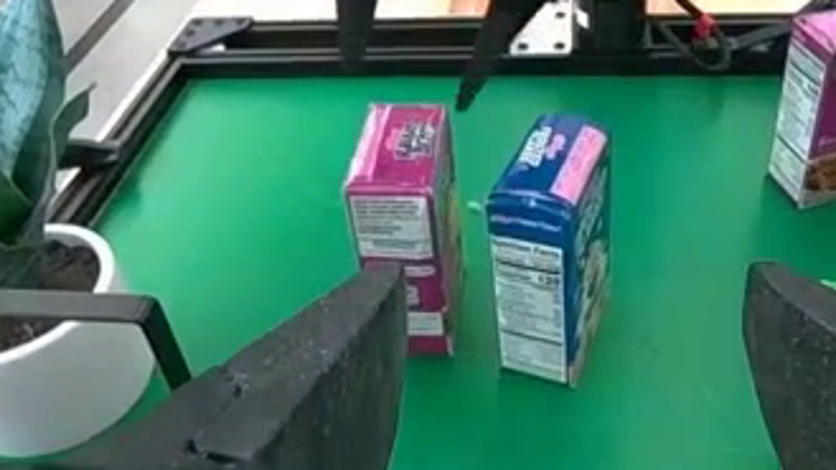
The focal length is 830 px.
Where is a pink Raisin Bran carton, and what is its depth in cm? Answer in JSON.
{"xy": [402, 168], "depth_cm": 39.0}
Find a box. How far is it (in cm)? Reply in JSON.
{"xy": [550, 196], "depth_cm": 36.6}
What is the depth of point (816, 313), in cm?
8.7
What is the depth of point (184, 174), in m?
0.596
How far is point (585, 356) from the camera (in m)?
0.448
